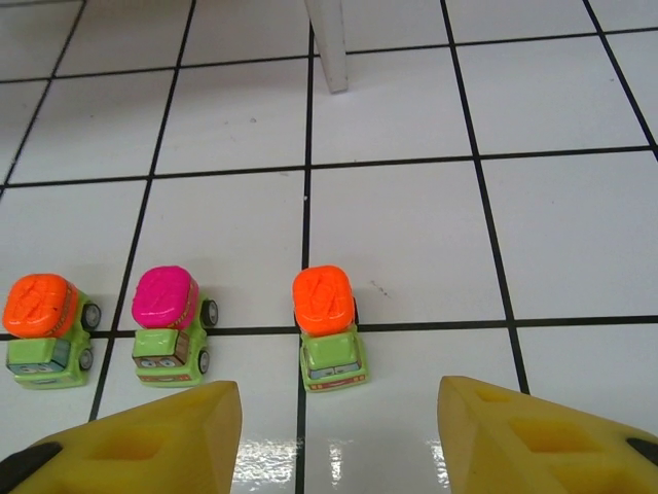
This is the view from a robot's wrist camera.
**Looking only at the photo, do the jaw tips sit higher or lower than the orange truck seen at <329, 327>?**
lower

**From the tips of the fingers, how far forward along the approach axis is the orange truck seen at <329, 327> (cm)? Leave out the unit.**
6.7

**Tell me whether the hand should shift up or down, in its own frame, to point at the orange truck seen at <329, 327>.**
down

